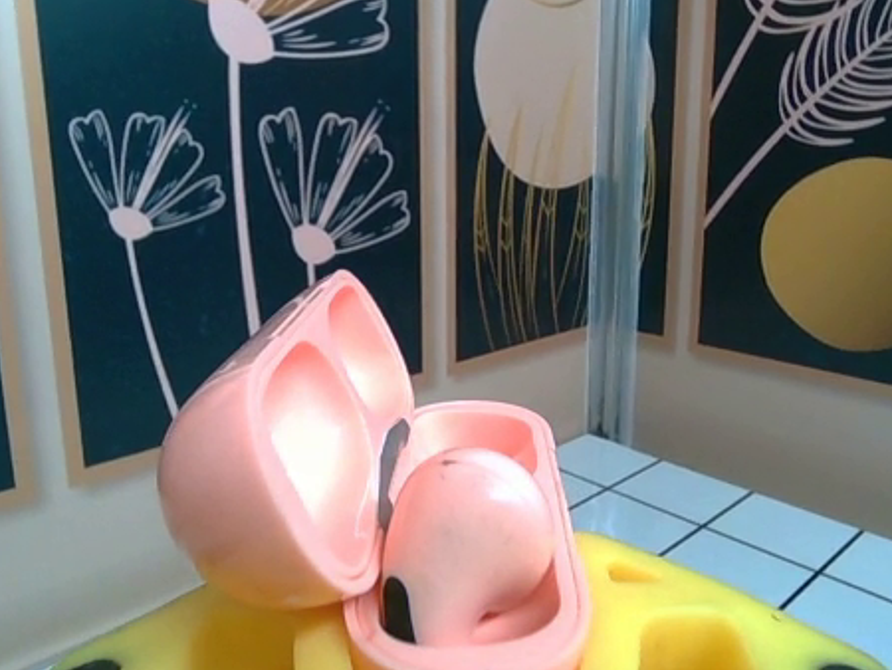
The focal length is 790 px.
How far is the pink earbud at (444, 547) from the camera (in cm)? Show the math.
Real size ≈ 1.5 cm
Edge pixels: (385, 547), (554, 547)
Size in pixels = 554 − 385 = 169 px
Distance from the camera = focal length × real size ÷ size in pixels = 790 × 1.5 ÷ 169 = 7.0 cm
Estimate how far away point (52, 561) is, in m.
0.529
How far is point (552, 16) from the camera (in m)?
0.791
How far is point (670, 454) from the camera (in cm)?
89.4
